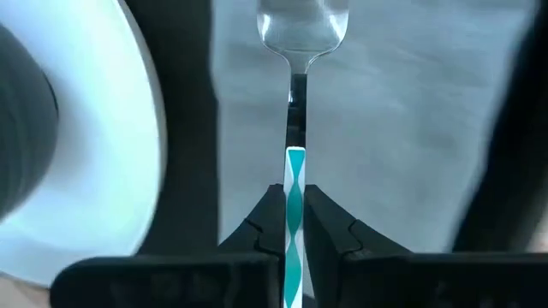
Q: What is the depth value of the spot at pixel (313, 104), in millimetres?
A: 149 millimetres
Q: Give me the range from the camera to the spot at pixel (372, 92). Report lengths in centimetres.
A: 14.1 centimetres
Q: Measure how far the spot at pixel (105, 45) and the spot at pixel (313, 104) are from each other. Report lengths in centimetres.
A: 12.5 centimetres
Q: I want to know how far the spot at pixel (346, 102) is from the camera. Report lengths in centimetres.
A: 14.6 centimetres
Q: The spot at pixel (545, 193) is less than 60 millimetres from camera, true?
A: no
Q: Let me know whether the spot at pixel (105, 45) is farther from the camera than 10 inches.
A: no
